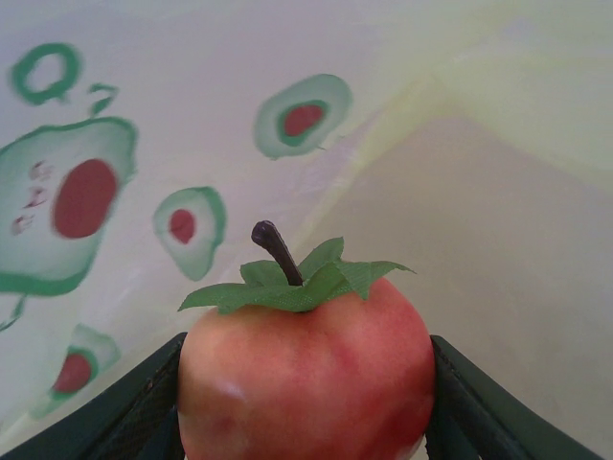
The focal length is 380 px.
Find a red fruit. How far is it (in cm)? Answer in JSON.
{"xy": [330, 382], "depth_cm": 7.4}
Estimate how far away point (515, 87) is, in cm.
22.2
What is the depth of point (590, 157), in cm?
18.5
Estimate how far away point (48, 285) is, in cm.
24.0
